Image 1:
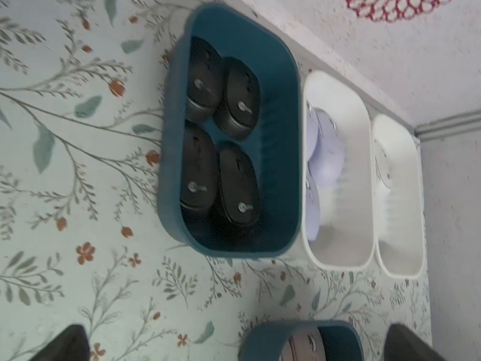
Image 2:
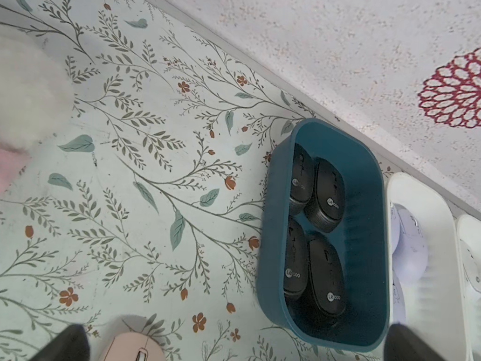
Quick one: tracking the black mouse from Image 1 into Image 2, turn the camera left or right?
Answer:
right
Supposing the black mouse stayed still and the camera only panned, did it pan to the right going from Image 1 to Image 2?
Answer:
no
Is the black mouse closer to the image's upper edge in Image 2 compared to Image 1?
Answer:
no
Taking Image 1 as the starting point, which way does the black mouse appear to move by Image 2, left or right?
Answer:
right
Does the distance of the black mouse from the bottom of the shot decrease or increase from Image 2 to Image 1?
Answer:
increase
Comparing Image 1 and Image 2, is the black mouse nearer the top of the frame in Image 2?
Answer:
no
